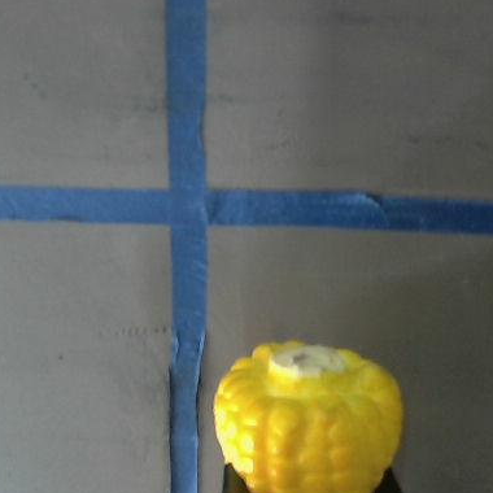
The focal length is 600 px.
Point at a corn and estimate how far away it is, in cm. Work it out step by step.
Position in the image: (309, 415)
Edge pixels: (234, 467), (385, 467)
Span in the image = 385 − 234 = 151 px
True span ≈ 3.6 cm
Distance from the camera = focal length × true span ÷ span in the image = 600 × 3.6 ÷ 151 = 14.3 cm
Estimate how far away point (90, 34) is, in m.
0.15
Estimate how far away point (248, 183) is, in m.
0.16
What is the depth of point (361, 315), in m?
0.17
